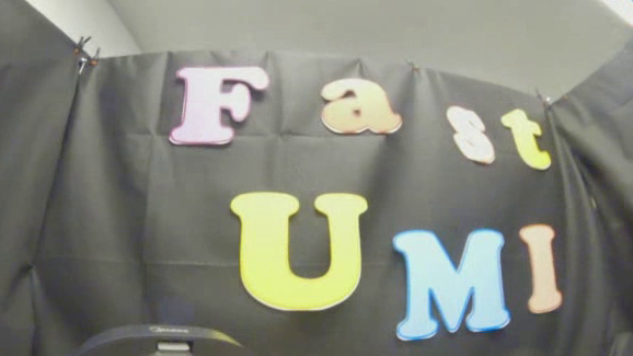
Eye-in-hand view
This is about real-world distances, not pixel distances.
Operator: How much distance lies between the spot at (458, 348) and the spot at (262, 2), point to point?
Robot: Straight line: 280.5 centimeters.
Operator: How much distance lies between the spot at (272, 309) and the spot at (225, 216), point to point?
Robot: Straight line: 29.3 centimeters.
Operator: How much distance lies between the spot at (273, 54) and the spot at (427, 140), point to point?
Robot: Straight line: 64.5 centimeters.
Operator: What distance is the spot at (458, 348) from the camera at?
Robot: Depth: 80.8 centimeters.
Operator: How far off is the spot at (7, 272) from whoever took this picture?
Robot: Somewhere near 56.9 centimeters.
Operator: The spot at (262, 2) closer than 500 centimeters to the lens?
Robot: Yes
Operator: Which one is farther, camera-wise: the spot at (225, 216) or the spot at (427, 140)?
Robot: The spot at (427, 140), by depth.
